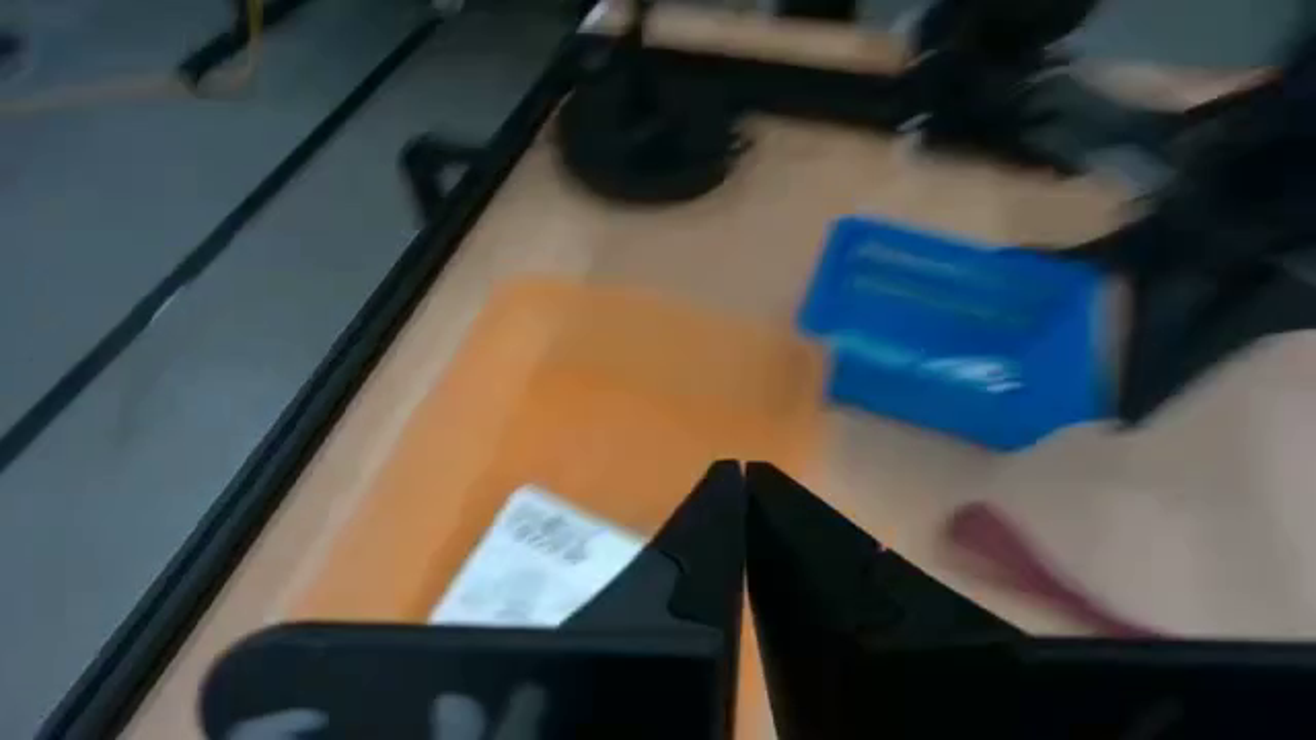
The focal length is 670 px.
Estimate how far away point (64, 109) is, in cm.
221.5
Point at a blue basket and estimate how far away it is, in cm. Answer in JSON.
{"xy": [957, 321], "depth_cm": 43.4}
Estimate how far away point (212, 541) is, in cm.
33.2
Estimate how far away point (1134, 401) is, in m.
0.253
